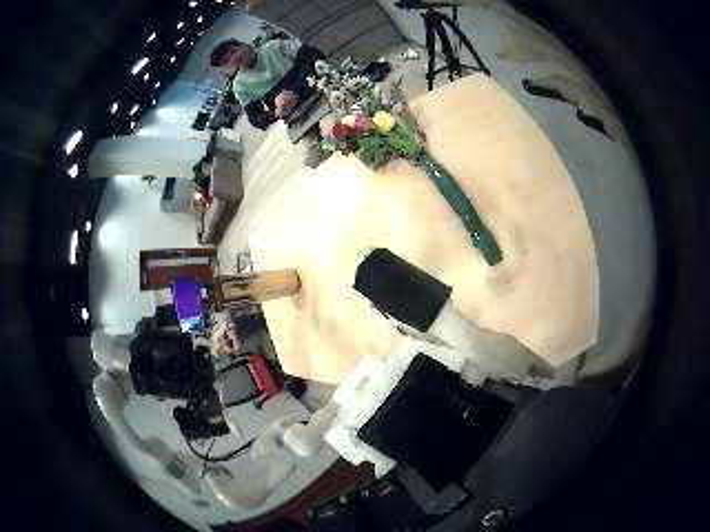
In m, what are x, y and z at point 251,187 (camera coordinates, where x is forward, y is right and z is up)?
(2.192, -1.487, 1.140)

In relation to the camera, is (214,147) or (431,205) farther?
(214,147)

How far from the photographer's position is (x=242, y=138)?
2.521m

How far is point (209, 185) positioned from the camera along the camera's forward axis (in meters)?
2.221

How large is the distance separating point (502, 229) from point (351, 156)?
17.46 inches

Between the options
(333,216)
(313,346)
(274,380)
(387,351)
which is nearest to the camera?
(387,351)

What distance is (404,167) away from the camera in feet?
1.224

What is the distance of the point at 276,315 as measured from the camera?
729 millimetres

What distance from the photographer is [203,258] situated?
3065mm

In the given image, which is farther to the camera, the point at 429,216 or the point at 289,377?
the point at 289,377

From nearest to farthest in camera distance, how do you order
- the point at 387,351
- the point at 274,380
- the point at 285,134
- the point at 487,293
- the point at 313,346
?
1. the point at 487,293
2. the point at 387,351
3. the point at 313,346
4. the point at 274,380
5. the point at 285,134

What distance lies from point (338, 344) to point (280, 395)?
2.248m

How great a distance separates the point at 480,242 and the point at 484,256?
29 millimetres

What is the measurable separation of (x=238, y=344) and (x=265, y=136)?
2787 mm

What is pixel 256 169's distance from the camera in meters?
2.121

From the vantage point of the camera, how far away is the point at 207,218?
2512 millimetres

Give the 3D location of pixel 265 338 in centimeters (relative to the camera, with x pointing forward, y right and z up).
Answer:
(225.9, -129.0, -115.7)

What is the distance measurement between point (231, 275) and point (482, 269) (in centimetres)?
64.0

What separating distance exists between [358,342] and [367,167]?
20.02 inches

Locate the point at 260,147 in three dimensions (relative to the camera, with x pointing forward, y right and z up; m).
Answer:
(2.072, -1.374, 1.775)

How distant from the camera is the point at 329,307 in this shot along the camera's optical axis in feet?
1.759

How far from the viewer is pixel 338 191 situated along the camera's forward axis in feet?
1.608
